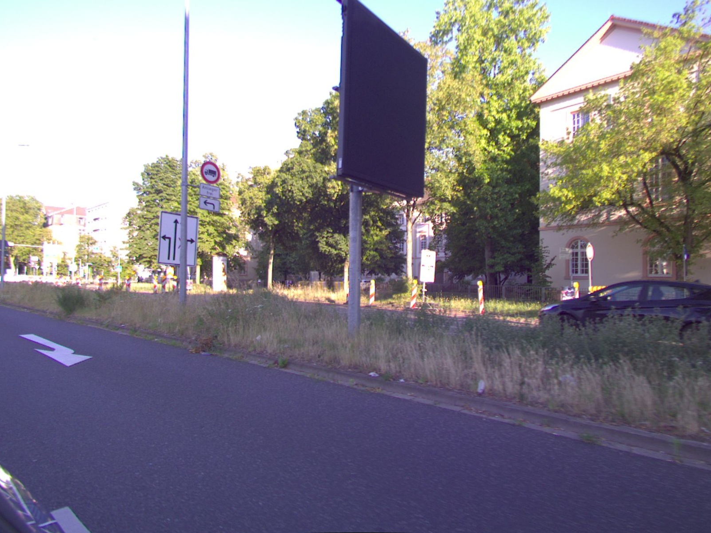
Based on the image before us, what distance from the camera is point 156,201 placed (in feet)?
184

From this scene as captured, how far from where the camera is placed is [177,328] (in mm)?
9831

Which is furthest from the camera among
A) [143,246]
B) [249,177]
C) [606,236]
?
[143,246]

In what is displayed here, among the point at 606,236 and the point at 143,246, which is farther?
the point at 143,246

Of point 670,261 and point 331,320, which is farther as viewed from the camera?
point 670,261

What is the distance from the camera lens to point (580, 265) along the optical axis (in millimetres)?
25746

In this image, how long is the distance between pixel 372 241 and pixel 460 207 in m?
8.36

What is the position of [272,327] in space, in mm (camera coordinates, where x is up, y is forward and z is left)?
(-1109, 8301, 1555)

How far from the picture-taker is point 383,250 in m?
37.4

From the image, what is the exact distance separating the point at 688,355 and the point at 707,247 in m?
20.4

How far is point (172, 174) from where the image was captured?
57689 millimetres

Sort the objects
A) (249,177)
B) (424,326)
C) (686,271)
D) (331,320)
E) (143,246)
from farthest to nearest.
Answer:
(143,246) > (249,177) > (686,271) > (331,320) > (424,326)

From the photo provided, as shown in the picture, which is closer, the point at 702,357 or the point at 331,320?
the point at 702,357

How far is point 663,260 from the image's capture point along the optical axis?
22.8 m

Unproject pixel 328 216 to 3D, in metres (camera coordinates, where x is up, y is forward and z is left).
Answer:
(3.71, 34.07, 2.10)

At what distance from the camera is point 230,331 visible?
334 inches

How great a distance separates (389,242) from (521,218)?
11.3 metres

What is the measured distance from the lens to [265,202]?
31.3m

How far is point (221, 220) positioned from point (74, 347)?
4017 centimetres

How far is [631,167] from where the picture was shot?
16.9 m

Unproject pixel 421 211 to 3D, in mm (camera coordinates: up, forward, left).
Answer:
(3358, 27525, -4065)

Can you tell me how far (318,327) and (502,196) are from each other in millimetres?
24245

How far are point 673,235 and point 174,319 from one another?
20140 mm
